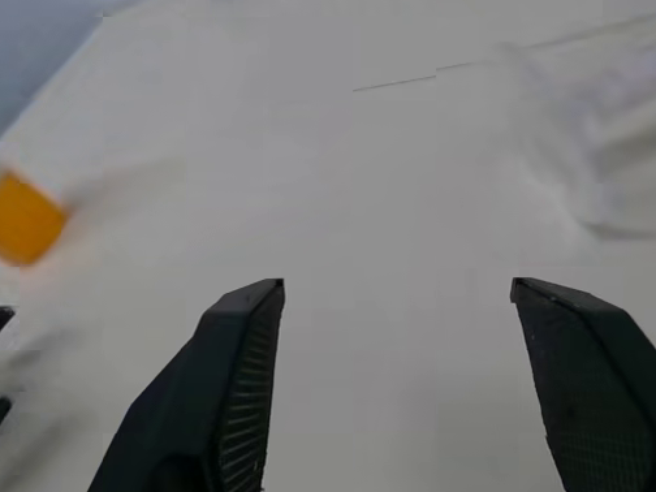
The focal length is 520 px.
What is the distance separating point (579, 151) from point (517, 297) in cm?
13.2

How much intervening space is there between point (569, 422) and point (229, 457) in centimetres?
5.0

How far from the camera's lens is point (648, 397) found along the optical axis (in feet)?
0.20

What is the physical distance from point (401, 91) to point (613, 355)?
10.04 inches

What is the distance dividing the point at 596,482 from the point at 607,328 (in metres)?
0.02

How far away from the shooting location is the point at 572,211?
0.19 metres

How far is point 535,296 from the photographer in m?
0.09

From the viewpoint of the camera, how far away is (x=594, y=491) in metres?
0.07

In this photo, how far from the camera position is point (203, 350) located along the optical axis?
0.07 meters

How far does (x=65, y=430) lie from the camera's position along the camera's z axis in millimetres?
259

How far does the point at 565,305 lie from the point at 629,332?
1.1 cm

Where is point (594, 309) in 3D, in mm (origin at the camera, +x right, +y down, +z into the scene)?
(40, 9, 75)

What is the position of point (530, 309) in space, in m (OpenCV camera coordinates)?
(0.037, 0.012, 0.093)

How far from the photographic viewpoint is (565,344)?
0.08 meters

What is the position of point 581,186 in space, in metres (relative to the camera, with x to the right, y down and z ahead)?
(0.098, -0.023, 0.195)

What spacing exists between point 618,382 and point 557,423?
2.0 centimetres

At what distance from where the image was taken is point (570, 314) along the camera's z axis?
0.08 m

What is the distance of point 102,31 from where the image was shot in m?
0.79
